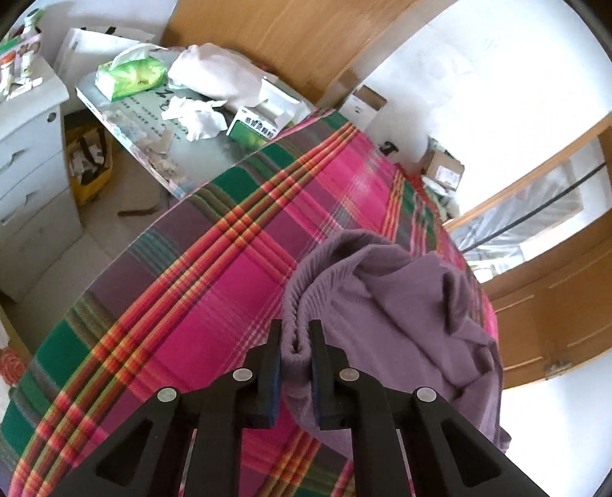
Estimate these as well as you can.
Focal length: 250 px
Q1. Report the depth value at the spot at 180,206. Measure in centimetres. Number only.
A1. 17.6

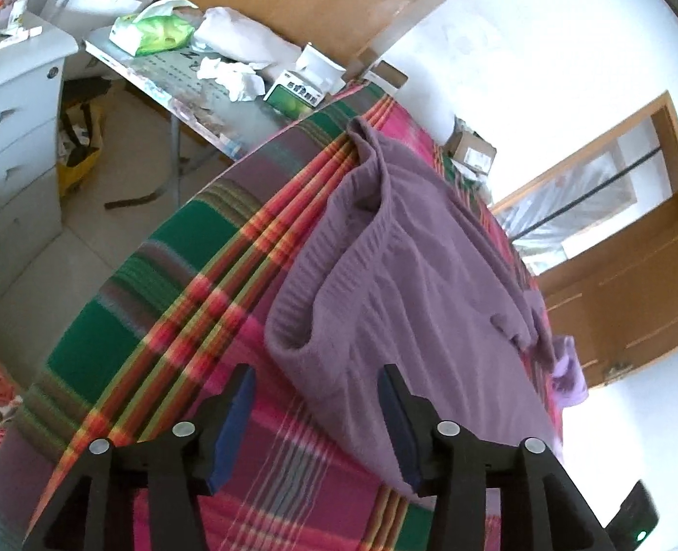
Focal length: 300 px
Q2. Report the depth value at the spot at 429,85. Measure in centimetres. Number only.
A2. 117.8

